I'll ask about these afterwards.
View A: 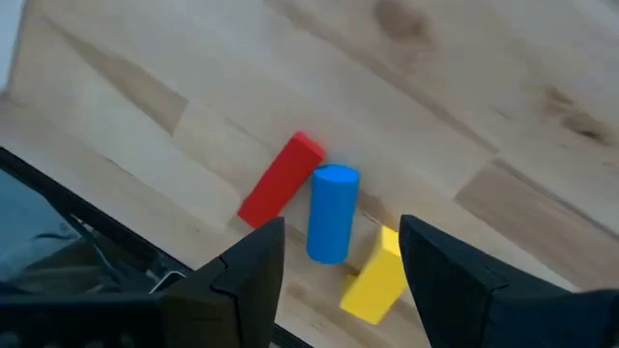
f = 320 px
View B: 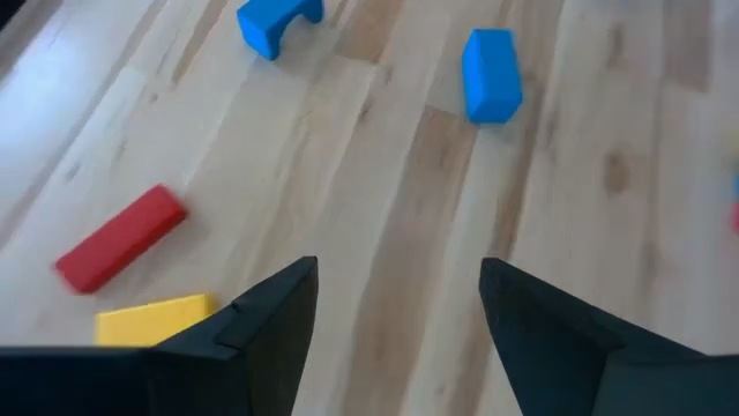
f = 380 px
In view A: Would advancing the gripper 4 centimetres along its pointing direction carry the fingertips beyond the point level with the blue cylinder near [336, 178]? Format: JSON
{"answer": false}

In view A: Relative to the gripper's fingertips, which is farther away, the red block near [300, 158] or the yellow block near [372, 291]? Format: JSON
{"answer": "yellow block"}

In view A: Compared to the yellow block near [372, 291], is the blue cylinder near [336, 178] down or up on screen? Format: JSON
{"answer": "up"}

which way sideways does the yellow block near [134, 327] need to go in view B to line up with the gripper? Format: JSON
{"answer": "right"}

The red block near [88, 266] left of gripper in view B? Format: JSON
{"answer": true}

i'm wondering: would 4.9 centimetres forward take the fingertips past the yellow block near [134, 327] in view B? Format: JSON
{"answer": false}

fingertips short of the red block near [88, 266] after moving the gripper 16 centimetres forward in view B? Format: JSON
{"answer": false}

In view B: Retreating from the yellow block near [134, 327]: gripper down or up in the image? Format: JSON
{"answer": "up"}

